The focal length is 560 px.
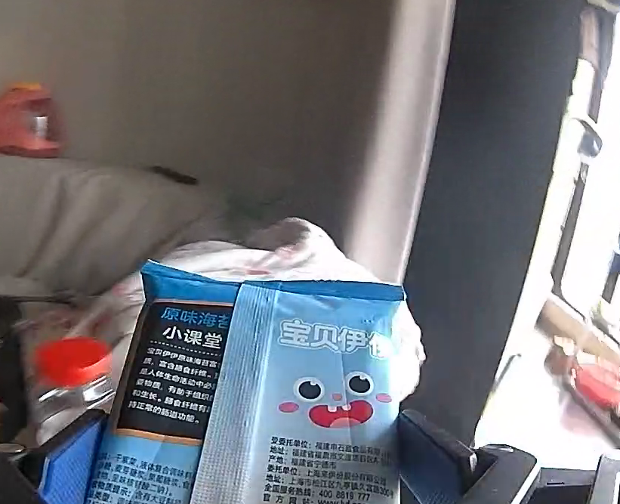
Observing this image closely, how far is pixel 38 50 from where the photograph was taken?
1218 mm

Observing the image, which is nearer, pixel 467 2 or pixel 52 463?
pixel 52 463

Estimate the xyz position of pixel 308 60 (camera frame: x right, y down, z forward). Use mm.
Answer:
(3, -444, 1251)

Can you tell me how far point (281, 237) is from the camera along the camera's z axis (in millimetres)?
777

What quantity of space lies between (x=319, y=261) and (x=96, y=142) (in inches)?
31.51

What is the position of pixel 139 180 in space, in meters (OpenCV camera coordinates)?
(-0.356, -0.154, 1.139)

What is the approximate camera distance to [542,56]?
0.95m

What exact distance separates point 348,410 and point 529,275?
1032 mm

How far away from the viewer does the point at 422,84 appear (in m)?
0.83

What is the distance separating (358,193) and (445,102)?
250 mm

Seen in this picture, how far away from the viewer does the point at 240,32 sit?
1.24 metres

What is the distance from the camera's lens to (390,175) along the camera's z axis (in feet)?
2.82

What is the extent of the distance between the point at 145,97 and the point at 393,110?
2.201 feet

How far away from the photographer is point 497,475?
82mm

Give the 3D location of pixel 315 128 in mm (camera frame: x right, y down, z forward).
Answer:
(15, -285, 1275)

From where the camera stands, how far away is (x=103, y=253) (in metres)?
1.09

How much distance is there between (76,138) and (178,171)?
269 millimetres

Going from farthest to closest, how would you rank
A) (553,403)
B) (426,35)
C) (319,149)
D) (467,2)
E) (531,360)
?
(531,360), (553,403), (319,149), (467,2), (426,35)

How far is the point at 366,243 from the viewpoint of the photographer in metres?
0.88

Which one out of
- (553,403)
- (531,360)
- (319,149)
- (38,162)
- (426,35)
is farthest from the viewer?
(531,360)

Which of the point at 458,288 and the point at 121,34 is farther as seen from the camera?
the point at 121,34

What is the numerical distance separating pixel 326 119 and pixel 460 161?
1.316ft

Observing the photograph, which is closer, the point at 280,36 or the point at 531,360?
the point at 280,36
